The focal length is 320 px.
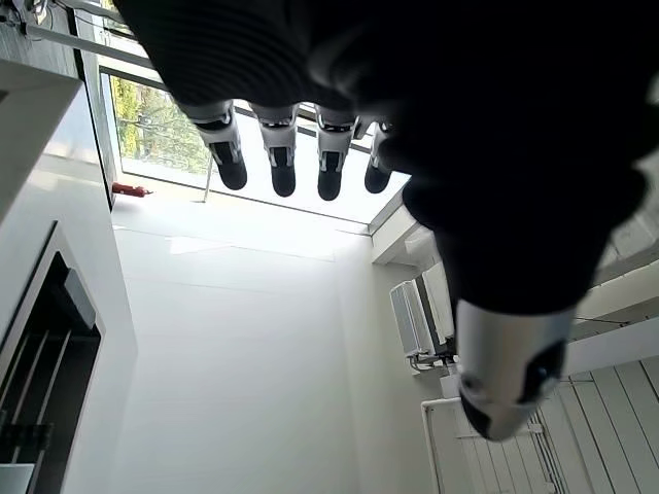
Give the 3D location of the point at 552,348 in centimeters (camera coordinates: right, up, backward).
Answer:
(4.8, -1.9, -7.0)

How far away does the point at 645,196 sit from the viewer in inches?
2.19

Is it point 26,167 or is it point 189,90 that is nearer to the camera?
point 189,90

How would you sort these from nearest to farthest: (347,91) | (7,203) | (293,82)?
(347,91), (293,82), (7,203)

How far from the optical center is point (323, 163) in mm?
186

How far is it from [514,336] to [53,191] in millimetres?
449

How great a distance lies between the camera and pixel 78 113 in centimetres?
38.2

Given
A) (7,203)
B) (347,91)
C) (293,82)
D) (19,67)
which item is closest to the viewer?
(347,91)

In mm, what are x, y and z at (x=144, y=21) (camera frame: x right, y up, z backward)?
(-44, 56, -74)

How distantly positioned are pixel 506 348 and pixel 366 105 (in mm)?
61

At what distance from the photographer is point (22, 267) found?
29.8cm

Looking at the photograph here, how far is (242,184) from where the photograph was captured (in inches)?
7.58

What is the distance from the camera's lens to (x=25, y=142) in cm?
30.8

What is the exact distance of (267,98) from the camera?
0.094 m

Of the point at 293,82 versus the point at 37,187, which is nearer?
the point at 293,82

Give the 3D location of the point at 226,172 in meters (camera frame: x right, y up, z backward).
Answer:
(-0.061, 0.050, -0.178)

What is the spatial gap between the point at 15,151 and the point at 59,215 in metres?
0.083

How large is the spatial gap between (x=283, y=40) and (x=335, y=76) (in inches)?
0.73

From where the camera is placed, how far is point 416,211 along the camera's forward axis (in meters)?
0.069

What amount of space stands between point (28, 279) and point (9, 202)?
8.2 centimetres

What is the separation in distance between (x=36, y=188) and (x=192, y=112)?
304 mm

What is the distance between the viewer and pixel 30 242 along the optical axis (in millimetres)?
308
